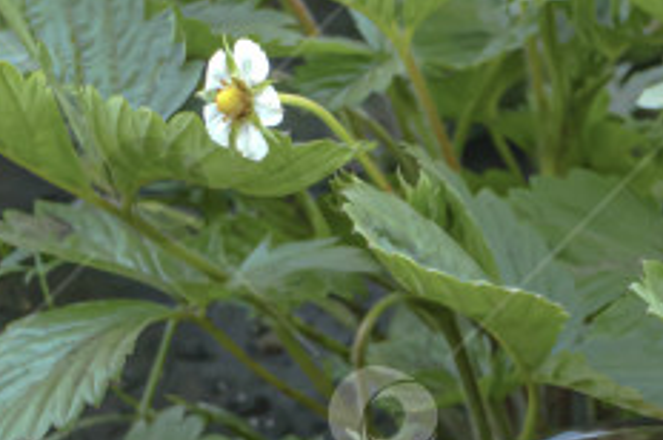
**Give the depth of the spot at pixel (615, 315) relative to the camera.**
around 0.526 meters

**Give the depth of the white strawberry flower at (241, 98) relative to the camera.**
around 0.494 meters

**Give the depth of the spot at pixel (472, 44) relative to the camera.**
around 0.577 meters

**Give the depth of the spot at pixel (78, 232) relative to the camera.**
around 0.531 meters

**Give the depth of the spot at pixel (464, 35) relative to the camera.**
around 0.577 meters

